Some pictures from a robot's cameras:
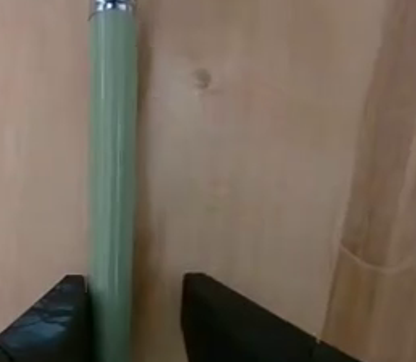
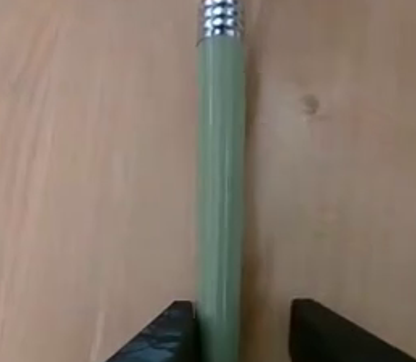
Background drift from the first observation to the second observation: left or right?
right
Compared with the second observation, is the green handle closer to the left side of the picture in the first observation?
yes
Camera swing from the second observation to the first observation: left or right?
right
